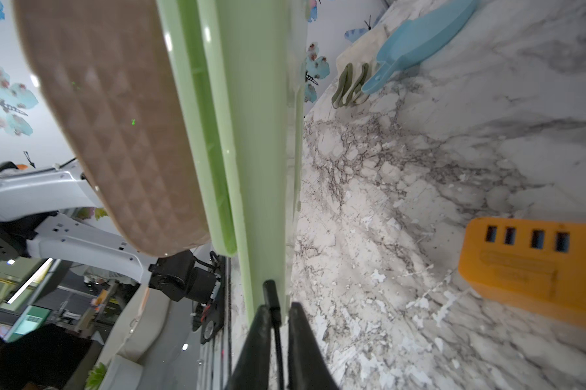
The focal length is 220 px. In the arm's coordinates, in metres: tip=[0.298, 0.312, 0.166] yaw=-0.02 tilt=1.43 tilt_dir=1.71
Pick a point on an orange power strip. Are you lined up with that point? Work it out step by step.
Orange power strip: pixel (521, 258)
Where the gripper would land if lowered straight down: (274, 317)
Gap right in the image: about 0.092 m
Gap up in the image: about 0.043 m
Image right, in the arm's axes = (cos(yaw), sin(yaw)) = (cos(-0.02), sin(-0.02)) = (1.000, -0.020)
Image up, in the arm's axes = (-sin(yaw), cos(yaw)) = (0.020, 1.000)
Move = gap right * image right + gap up * image up = 0.092 * (1.000, -0.020) + 0.043 * (0.020, 1.000) = (0.093, 0.041) m
New position = tip + move = (0.298, 0.312) + (0.093, 0.041) = (0.391, 0.353) m
Length of the move = sqrt(0.093^2 + 0.041^2) = 0.102 m
Lined up (within 0.02 m)? 0.102 >= 0.02, so no
